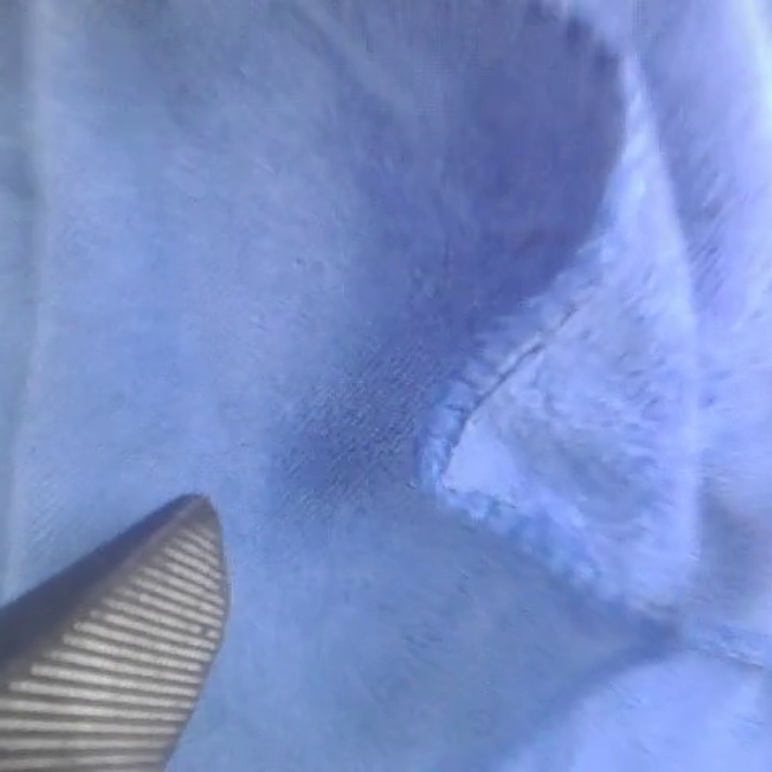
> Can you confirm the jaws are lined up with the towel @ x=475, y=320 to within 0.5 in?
No
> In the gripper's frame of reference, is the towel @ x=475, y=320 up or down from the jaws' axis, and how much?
Up by 1.1 in
